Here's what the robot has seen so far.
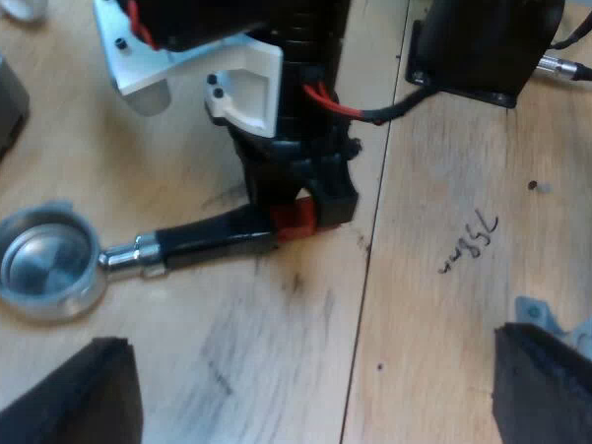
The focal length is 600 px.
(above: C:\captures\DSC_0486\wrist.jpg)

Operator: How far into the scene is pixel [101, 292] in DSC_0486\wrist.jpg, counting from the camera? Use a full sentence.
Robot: Seen from the camera, pixel [101, 292] in DSC_0486\wrist.jpg lies at a depth of 34.6 cm.
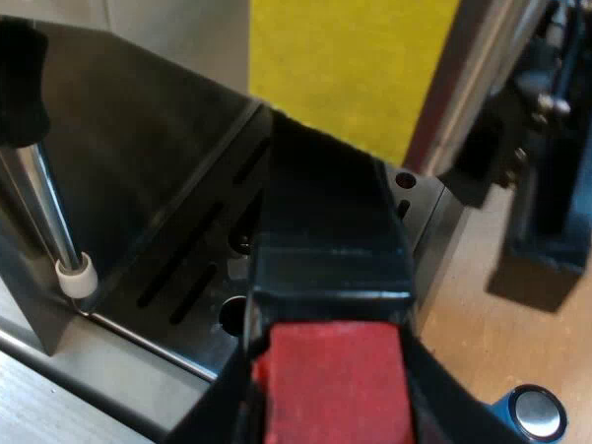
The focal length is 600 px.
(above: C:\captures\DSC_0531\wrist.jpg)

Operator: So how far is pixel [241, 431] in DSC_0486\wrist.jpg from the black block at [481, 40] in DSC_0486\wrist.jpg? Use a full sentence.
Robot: The black block at [481, 40] in DSC_0486\wrist.jpg lies at a distance from pixel [241, 431] in DSC_0486\wrist.jpg of about 33.0 cm.
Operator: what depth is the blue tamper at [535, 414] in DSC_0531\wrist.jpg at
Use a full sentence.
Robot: By my estimate, the blue tamper at [535, 414] in DSC_0531\wrist.jpg is 23.3 cm from the camera.
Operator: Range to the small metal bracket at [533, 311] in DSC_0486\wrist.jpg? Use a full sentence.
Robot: Measured from the camera, the small metal bracket at [533, 311] in DSC_0486\wrist.jpg is 38.7 cm away.
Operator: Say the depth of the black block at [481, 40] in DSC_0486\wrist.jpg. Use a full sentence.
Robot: The depth at the black block at [481, 40] in DSC_0486\wrist.jpg is 45.6 cm.
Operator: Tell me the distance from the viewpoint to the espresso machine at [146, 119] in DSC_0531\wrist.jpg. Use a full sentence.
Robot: Seen from the camera, the espresso machine at [146, 119] in DSC_0531\wrist.jpg lies at a depth of 23.1 cm.
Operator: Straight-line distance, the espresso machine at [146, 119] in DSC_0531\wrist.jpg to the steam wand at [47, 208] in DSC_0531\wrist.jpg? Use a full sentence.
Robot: The steam wand at [47, 208] in DSC_0531\wrist.jpg lies at a distance from the espresso machine at [146, 119] in DSC_0531\wrist.jpg of about 5.8 cm.
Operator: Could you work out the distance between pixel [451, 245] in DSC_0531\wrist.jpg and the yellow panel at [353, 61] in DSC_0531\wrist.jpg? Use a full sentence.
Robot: The direct distance between pixel [451, 245] in DSC_0531\wrist.jpg and the yellow panel at [353, 61] in DSC_0531\wrist.jpg works out to 24.5 cm.
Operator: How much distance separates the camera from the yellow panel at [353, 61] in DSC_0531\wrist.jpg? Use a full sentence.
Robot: The depth at the yellow panel at [353, 61] in DSC_0531\wrist.jpg is 7.9 cm.
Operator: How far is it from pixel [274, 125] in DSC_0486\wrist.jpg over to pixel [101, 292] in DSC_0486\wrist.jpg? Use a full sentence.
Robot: A string stretched from pixel [274, 125] in DSC_0486\wrist.jpg to pixel [101, 292] in DSC_0486\wrist.jpg would measure 14.3 cm.
